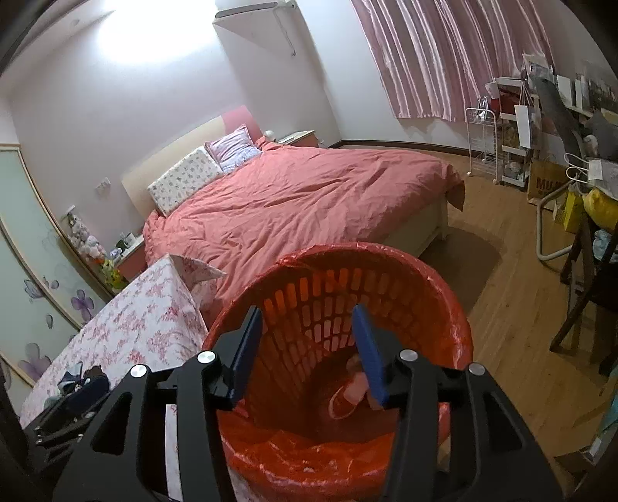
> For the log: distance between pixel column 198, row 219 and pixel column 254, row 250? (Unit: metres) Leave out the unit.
0.81
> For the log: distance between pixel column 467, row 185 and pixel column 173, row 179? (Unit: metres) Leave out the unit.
2.46
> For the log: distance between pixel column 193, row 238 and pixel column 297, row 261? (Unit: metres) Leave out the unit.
1.05
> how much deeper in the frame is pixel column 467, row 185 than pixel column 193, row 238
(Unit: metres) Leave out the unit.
0.29
